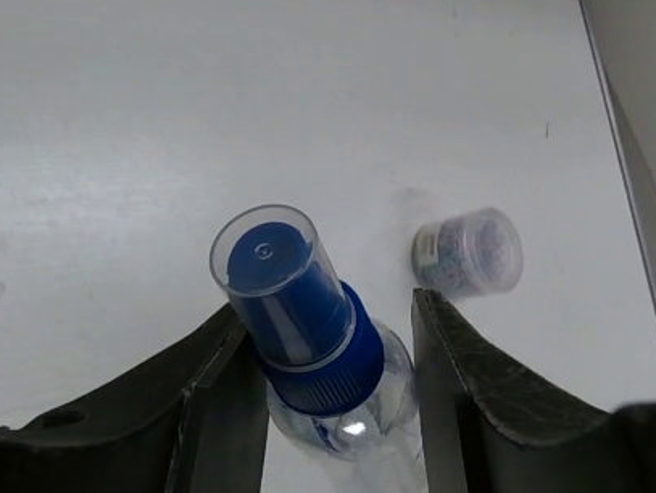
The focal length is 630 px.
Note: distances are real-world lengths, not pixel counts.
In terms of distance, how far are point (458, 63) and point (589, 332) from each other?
0.280 metres

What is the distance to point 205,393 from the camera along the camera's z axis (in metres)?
0.086

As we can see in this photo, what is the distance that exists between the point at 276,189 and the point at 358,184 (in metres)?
0.069

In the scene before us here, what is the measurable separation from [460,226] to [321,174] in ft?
0.320

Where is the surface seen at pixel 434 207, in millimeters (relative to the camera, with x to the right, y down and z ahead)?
(80, -30, 469)

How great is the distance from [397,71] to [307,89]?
3.77 inches

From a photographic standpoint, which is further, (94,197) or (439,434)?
(94,197)

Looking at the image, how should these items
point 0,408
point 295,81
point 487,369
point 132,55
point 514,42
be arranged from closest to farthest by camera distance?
1. point 487,369
2. point 0,408
3. point 132,55
4. point 295,81
5. point 514,42

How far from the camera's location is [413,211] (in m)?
0.453

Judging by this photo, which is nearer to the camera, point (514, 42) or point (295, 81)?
point (295, 81)

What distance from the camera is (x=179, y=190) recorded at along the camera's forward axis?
1.107ft

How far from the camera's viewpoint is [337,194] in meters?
0.409

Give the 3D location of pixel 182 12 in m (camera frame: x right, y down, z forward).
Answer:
(-0.082, -0.133, 0.358)

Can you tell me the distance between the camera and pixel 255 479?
0.122m

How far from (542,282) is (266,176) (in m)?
0.293

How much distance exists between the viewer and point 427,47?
50.2 centimetres

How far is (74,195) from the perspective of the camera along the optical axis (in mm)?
302

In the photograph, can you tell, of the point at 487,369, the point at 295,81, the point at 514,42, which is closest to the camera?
the point at 487,369

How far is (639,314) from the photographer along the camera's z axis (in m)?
0.661

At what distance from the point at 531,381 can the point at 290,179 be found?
1.012 feet

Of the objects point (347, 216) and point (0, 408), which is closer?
point (0, 408)

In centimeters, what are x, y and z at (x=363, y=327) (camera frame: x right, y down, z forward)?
(0.7, 1.6, 12.3)

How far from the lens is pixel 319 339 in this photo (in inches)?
4.41
